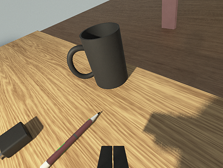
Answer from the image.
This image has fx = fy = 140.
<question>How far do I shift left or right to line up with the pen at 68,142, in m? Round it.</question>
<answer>left: 0.06 metres</answer>
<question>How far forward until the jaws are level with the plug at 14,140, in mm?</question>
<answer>72 millimetres</answer>
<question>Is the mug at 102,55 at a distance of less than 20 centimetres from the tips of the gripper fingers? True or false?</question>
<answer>true</answer>
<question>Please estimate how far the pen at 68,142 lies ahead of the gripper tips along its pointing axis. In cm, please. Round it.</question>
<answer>6 centimetres</answer>
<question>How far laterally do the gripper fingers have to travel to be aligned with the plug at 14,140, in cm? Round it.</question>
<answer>left: 14 centimetres</answer>
